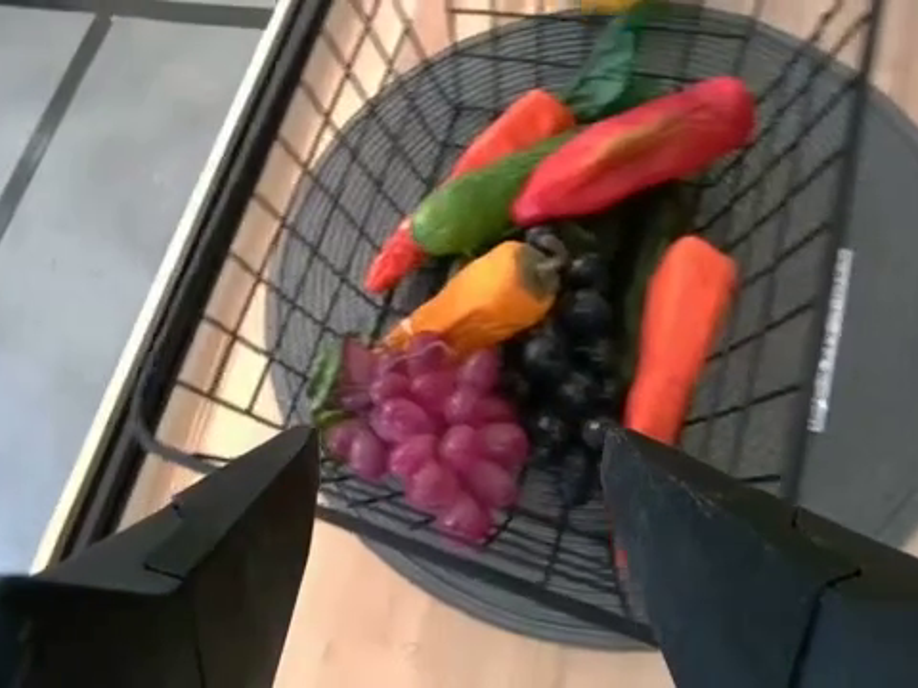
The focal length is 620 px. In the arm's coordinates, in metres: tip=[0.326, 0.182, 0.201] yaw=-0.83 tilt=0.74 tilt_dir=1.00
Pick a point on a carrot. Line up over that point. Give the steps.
Carrot: pixel (691, 285)
Going straight down, the gripper lands at: (540, 537)
Offset right in the image ~ 0.072 m
Offset up in the image ~ 0.094 m
Image right, in the arm's axes = (cos(yaw), sin(yaw)) = (cos(-0.83), sin(-0.83)) = (0.675, -0.738)
Image up, in the arm's axes = (-sin(yaw), cos(yaw)) = (0.738, 0.675)
Move = offset right * image right + offset up * image up = 0.072 * (0.675, -0.738) + 0.094 * (0.738, 0.675) = (0.118, 0.010) m
Target = tip + move = (0.326, 0.182) + (0.118, 0.010) = (0.444, 0.192) m
Distance to move = sqrt(0.118**2 + 0.010**2) = 0.118 m
Already lined up (within 0.02 m)? 0.118 >= 0.02, so no
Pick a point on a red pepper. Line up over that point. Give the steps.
Red pepper: pixel (653, 144)
Going straight down, the gripper lands at: (540, 537)
Offset right in the image ~ 0.066 m
Offset up in the image ~ 0.165 m
Image right, in the arm's axes = (cos(yaw), sin(yaw)) = (cos(-0.83), sin(-0.83)) = (0.675, -0.738)
Image up, in the arm's axes = (-sin(yaw), cos(yaw)) = (0.738, 0.675)
Move = offset right * image right + offset up * image up = 0.066 * (0.675, -0.738) + 0.165 * (0.738, 0.675) = (0.166, 0.063) m
Target = tip + move = (0.326, 0.182) + (0.166, 0.063) = (0.492, 0.245) m
Distance to move = sqrt(0.166**2 + 0.063**2) = 0.178 m
Already lined up (within 0.02 m)? 0.178 >= 0.02, so no
